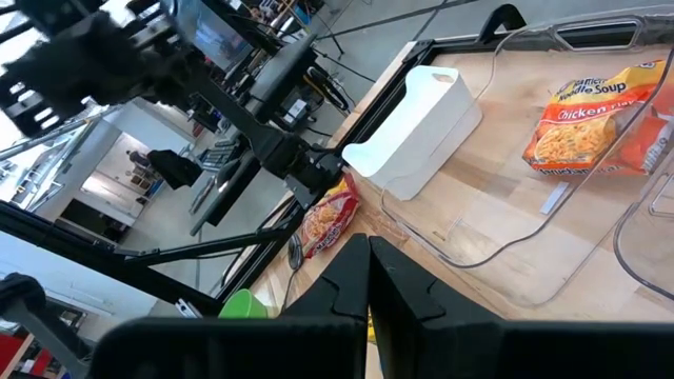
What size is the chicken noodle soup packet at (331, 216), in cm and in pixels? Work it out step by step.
Actual size ≈ 13.6 cm
Opposite edges: (302, 245), (356, 192)
Size in pixels = √((356 − 302)² + (245 − 192)²) = 76 px
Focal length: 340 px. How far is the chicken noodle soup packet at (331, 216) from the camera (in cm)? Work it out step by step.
Distance from the camera = focal length × actual size / size in pixels = 340 × 13.6 / 76 = 60.8 cm
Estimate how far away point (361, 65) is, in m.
3.669
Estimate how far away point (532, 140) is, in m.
0.367
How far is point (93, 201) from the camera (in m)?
4.270
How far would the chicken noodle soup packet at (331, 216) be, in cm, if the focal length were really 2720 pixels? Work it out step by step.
Distance from the camera = focal length × actual size / size in pixels = 2720 × 13.6 / 76 = 486.7 cm
